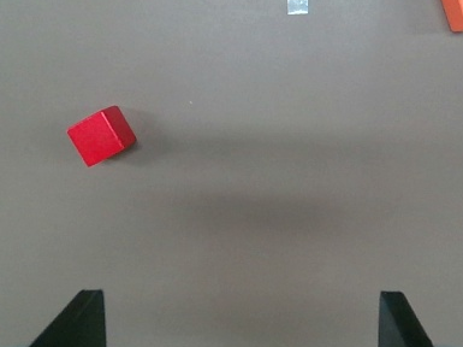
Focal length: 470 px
fingertip centering move for the red block located at (102, 135)	left: 17.7 cm; up: 2.1 cm
remaining stroke from the jaw tips to the red block located at (102, 135)	34.8 cm
